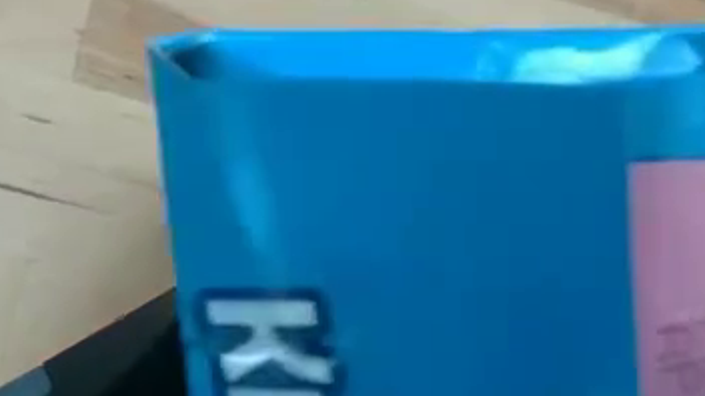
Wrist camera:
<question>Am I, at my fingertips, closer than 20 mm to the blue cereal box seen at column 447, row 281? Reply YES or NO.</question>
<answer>NO</answer>
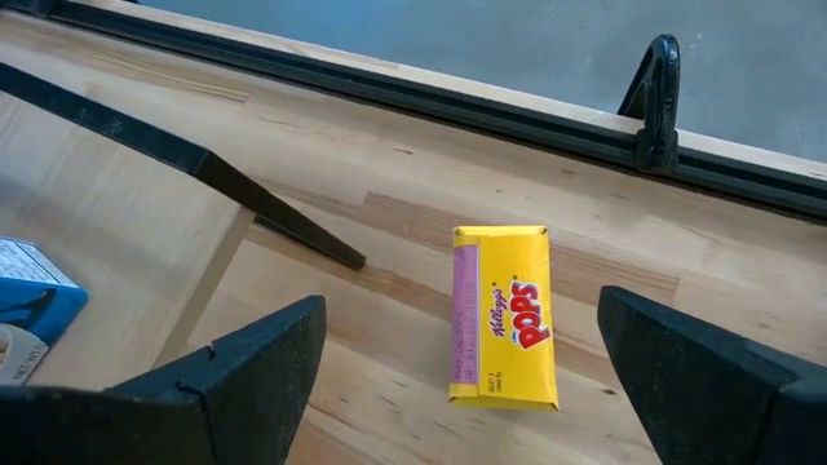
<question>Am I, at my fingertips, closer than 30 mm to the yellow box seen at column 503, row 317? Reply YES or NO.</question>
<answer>NO</answer>
